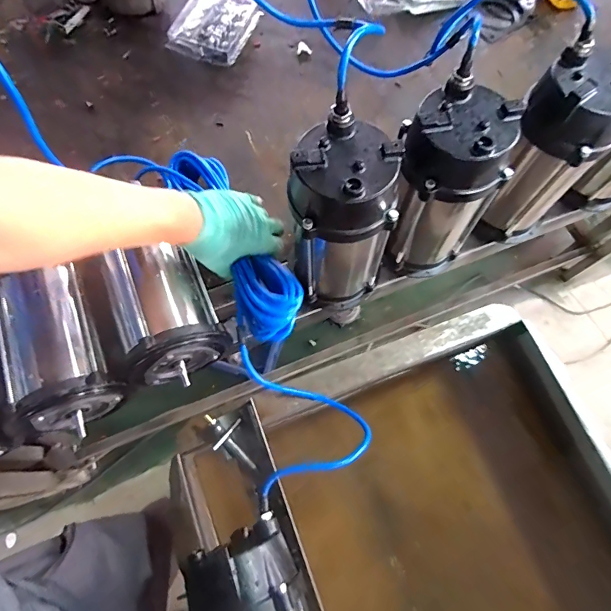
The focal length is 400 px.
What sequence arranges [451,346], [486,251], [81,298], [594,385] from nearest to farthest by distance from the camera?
[81,298]
[451,346]
[486,251]
[594,385]

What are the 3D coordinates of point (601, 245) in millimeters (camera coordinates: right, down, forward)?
(953, -193, 1300)

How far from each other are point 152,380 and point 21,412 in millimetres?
140

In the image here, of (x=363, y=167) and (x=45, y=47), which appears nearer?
(x=363, y=167)

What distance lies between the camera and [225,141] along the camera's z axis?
0.740 m

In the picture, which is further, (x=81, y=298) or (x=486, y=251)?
(x=486, y=251)

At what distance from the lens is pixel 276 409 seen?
576 millimetres

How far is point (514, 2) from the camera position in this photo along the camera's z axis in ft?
2.836

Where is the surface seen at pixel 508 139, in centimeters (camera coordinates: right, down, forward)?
(21.5, -17.6, 42.7)

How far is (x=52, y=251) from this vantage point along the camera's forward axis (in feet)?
1.149

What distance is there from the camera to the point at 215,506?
2.488 feet

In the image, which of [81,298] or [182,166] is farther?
[182,166]

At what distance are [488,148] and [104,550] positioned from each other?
0.665 metres

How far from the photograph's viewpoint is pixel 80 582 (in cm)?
47.5

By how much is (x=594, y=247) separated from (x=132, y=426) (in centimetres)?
153.7

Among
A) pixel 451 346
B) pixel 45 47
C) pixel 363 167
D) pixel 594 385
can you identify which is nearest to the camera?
pixel 363 167

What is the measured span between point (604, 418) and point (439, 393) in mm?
988

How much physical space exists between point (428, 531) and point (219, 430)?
1.394ft

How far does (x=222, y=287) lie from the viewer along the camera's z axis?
637mm

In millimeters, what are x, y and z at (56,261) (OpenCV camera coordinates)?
(-228, -40, 368)

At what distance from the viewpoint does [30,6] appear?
0.829 meters

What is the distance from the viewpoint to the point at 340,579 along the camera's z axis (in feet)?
2.072

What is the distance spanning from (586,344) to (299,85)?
1326 mm
